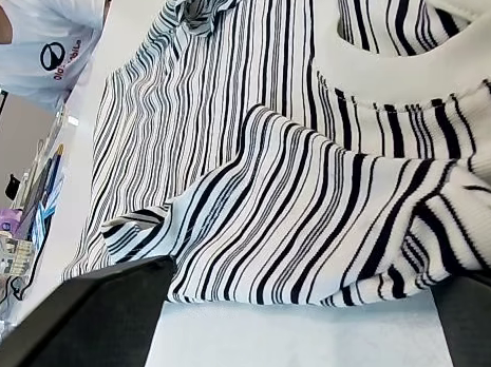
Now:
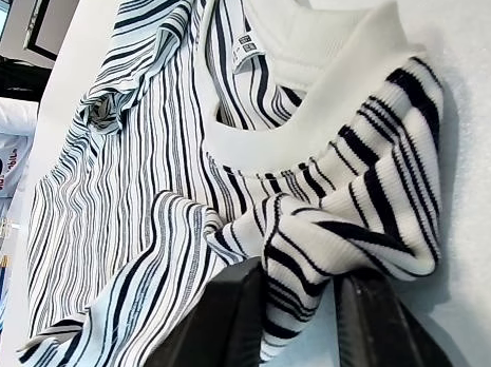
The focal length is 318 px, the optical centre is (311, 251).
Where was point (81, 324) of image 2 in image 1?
[160, 217]
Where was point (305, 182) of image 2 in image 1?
[434, 121]
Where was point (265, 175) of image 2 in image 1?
[384, 106]
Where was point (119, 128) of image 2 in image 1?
[210, 30]
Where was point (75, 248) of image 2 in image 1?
[144, 147]
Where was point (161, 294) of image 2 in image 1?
[239, 208]
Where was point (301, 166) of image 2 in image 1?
[435, 102]
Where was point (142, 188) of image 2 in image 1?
[228, 98]
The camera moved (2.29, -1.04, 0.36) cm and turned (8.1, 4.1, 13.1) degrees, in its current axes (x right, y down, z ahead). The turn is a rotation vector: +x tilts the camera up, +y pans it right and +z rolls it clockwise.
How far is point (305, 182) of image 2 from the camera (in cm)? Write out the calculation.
Match in image 1: (434, 121)
Lens distortion: small
Without the rotation = (434, 121) rotated by (-8.1, -4.1, -13.1) degrees = (378, 153)
Shift in x = 378 - 305 = 73 px
Pixels from centre = 378 - 311 = 67 px
Depth = (focal length · move right - pixels from centre · move ahead) / shift = (318 · 2.29 - 67 · 0.36) / 73 = (728.22 - 24.12) / 73 = 704.1 / 73 = 9.6 cm
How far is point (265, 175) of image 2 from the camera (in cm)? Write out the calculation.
Match in image 1: (384, 106)
Lens distortion: small
Without the rotation = (384, 106) rotated by (-8.1, -4.1, -13.1) degrees = (330, 149)
Shift in x = 330 - 265 = 65 px
Pixels from centre = 330 - 311 = 19 px
Depth = (focal length · move right - pixels from centre · move ahead) / shift = (318 · 2.29 - 19 · 0.36) / 65 = (728.22 - 6.84) / 65 = 721.38 / 65 = 11.1 cm
